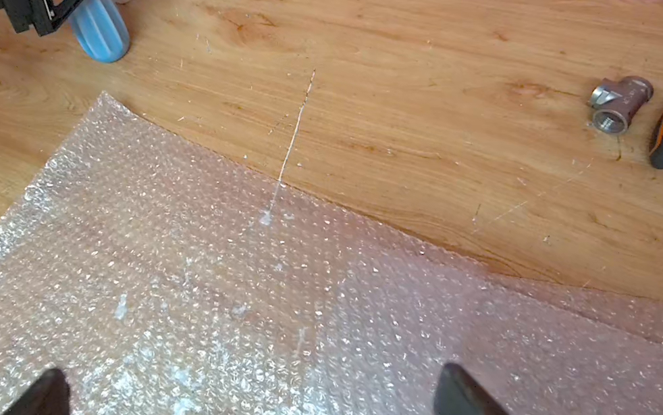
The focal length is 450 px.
Input: I'd like to know which is nearer the camera: pixel (339,25) or pixel (188,384).
Output: pixel (188,384)
Input: I'd like the distance from the camera to pixel (254,389). Answer in inches. No need to be exact. Digits only.
Output: 14
Input: Taking pixel (218,367) as the reference, how far behind it is pixel (14,134) in depth? Answer in inches. No need to be exact. Digits only.
Output: 4
